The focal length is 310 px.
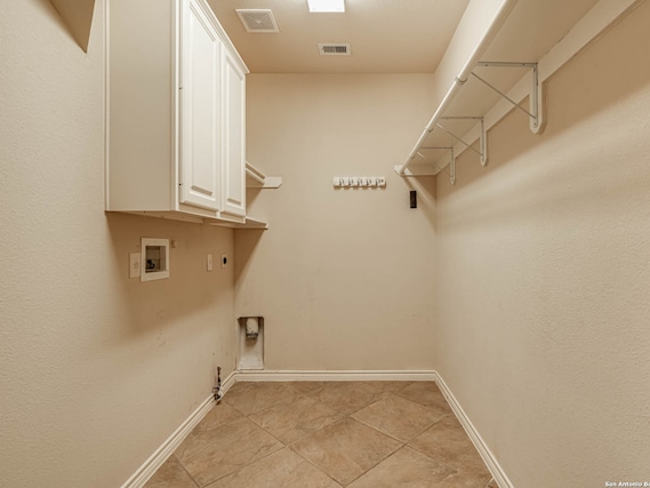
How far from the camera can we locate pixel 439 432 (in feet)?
6.23

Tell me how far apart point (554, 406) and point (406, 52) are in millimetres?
2444

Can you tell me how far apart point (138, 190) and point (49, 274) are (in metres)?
0.43

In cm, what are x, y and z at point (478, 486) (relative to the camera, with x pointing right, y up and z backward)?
(75, -117, -147)

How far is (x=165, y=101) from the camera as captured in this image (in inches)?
50.8

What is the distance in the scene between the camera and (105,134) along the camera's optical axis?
4.33 ft

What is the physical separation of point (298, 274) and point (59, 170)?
183 centimetres

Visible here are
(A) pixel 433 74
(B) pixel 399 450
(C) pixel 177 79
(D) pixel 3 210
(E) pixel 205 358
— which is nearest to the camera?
(D) pixel 3 210

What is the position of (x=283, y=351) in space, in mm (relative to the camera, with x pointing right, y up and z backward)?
(-355, -946, -2726)

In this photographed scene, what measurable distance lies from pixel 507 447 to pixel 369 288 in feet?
4.87

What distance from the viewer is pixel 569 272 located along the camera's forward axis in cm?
98

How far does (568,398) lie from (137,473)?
185 centimetres

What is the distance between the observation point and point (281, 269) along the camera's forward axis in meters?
2.74

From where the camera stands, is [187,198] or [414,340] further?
[414,340]

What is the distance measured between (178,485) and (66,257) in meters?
1.22

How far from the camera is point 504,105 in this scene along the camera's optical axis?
138 centimetres

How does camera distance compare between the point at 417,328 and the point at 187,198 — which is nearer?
the point at 187,198

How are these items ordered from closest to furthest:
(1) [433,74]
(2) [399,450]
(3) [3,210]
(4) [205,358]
(3) [3,210], (2) [399,450], (4) [205,358], (1) [433,74]

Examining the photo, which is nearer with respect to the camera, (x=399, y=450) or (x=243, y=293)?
(x=399, y=450)

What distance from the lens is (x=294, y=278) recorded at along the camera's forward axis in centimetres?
273

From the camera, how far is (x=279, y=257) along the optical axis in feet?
8.98

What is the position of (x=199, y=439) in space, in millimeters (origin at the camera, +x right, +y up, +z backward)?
(-757, -1184, -1895)

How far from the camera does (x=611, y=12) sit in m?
0.80
